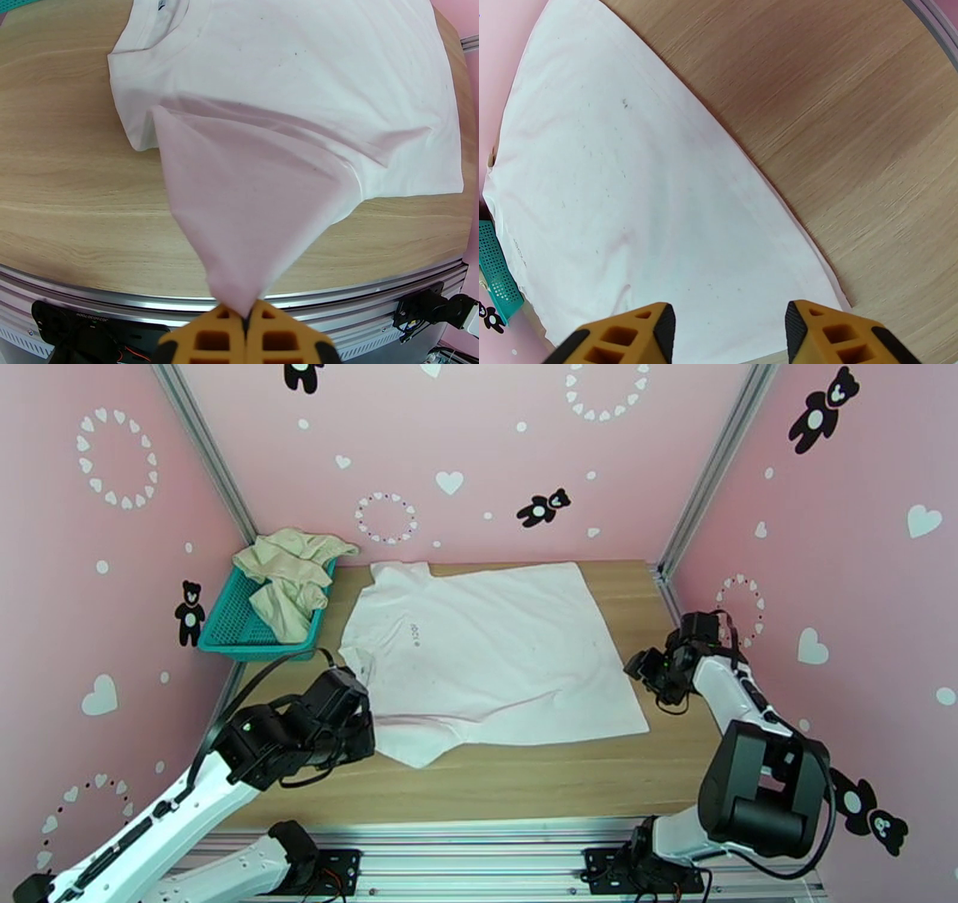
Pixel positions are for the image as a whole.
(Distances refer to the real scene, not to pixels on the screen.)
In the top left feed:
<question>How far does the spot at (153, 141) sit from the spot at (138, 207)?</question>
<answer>68 mm</answer>
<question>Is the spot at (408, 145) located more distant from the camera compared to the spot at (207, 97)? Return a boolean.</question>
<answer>True</answer>
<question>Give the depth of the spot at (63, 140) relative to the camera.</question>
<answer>Somewhere near 211 mm.</answer>
